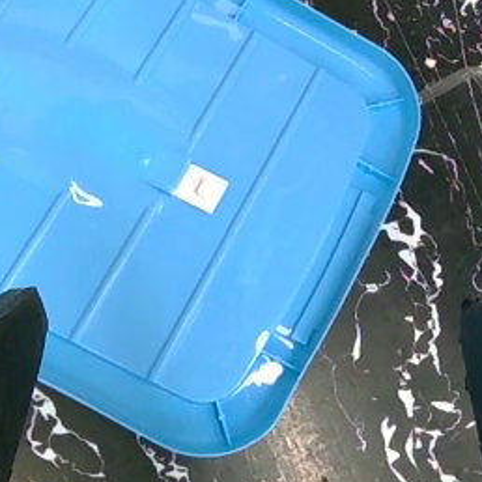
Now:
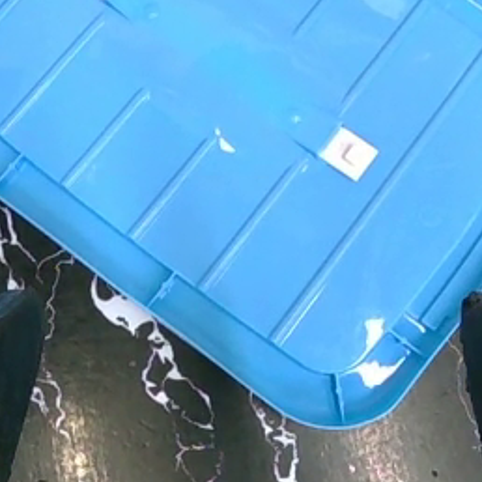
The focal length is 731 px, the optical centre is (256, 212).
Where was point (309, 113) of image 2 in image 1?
[158, 154]
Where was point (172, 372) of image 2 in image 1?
[57, 427]
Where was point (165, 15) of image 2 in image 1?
[4, 77]
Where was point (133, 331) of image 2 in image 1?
hidden
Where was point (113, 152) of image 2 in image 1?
out of view
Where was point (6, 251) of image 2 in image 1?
out of view
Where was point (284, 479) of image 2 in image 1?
out of view
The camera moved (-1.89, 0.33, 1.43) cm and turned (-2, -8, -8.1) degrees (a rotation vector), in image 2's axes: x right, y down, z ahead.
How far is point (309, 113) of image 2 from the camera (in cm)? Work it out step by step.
Match in image 1: (158, 154)
Lens distortion: small
Corrected for the turn = (158, 154) rotated by (2, 8, 8.1) degrees = (271, 123)
Shift in x = 271 − 309 = -38 px
Pixels from centre = 271 − 256 = 15 px
Depth = (focal length × move right − pixels from centre × move ahead) / shift = (731 × (-1.89) − 15 × 1.43) / (-38) = (-1381.59 − 21.45) / (-38) = -1403.04 / (-38) = 36.9 cm
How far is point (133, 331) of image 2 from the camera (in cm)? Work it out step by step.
Match in image 1: hidden, so can't triangulate
Depth ≈ 34.6 cm
